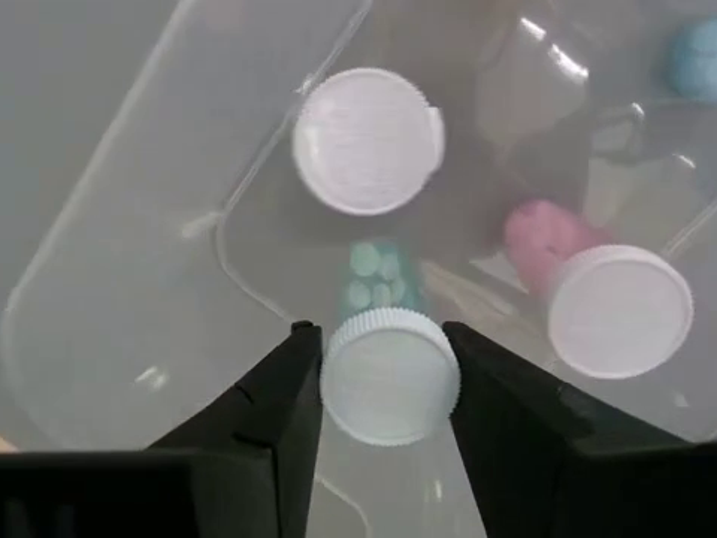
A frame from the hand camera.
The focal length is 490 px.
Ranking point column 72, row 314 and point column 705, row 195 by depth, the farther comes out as point column 72, row 314.
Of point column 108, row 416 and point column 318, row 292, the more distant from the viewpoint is point column 108, row 416.
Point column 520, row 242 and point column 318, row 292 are 70mm apart.
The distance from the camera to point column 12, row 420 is 209mm.
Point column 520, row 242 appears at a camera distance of 157mm.
